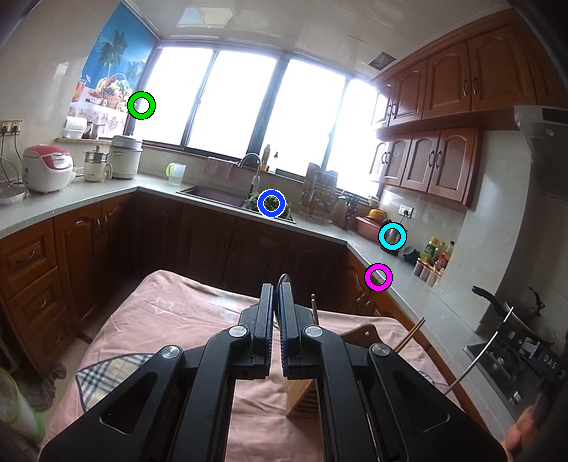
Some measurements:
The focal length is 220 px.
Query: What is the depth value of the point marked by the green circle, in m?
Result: 1.66 m
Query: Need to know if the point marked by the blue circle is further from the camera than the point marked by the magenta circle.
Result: Yes
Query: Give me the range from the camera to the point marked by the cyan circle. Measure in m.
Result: 1.38 m
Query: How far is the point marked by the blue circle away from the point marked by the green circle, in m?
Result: 1.74 m
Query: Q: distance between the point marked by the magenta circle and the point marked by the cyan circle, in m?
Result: 0.62 m
